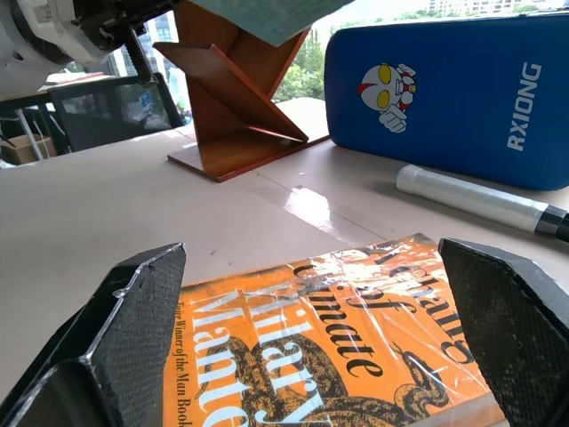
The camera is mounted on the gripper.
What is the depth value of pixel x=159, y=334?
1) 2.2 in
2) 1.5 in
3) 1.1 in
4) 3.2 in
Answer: 4) 3.2 in
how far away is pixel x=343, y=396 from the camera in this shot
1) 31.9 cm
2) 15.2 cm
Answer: 2) 15.2 cm
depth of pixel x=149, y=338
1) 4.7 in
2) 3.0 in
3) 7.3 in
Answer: 2) 3.0 in
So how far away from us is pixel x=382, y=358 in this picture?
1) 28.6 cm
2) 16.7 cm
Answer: 2) 16.7 cm
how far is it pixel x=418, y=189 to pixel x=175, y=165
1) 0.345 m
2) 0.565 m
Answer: 1) 0.345 m
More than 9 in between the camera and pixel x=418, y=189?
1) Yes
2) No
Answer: 1) Yes
